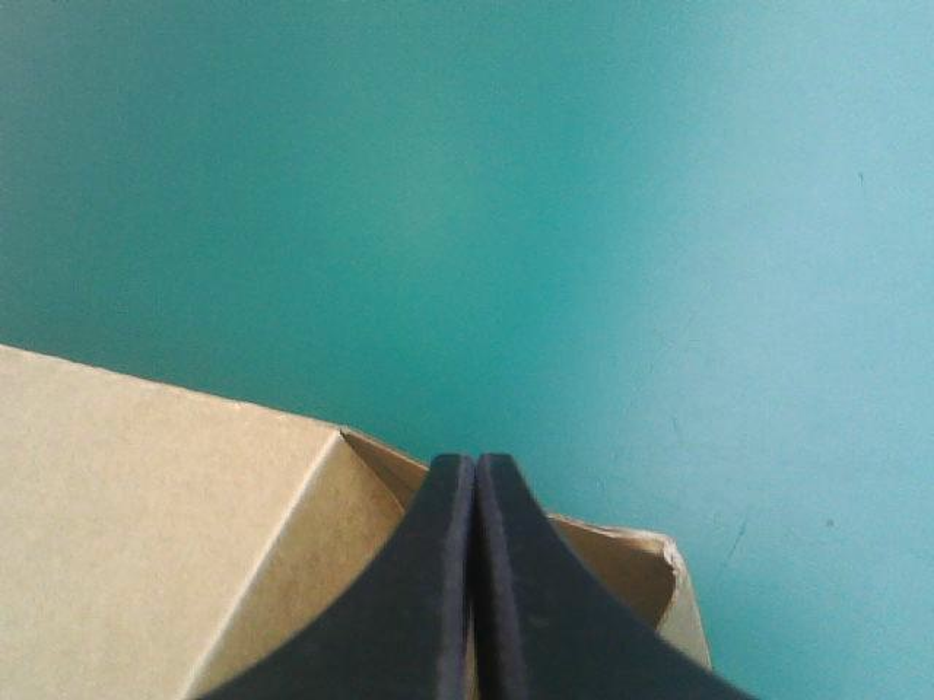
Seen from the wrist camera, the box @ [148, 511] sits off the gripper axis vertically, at 58 mm down.
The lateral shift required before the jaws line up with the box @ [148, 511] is 96 mm to the left.
